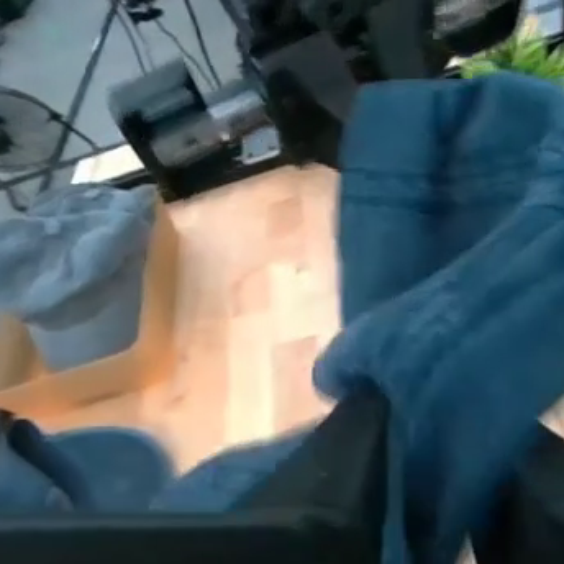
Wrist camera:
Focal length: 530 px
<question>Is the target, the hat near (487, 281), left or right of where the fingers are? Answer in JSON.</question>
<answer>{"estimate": "right"}</answer>
